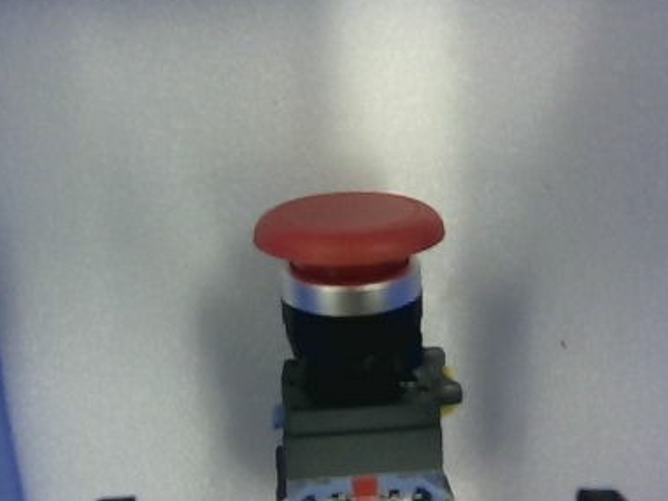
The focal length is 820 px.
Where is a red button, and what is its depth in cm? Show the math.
Pixel: (356, 235)
Endpoints: (255, 238), (442, 238)
Size in pixels = 442 - 255 = 187 px
Physical size ≈ 4.1 cm
Depth = focal length × physical size / size in pixels = 820 × 4.1 / 187 = 18.0 cm
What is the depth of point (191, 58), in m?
0.19
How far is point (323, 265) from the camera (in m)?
0.17
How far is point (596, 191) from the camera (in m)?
0.20
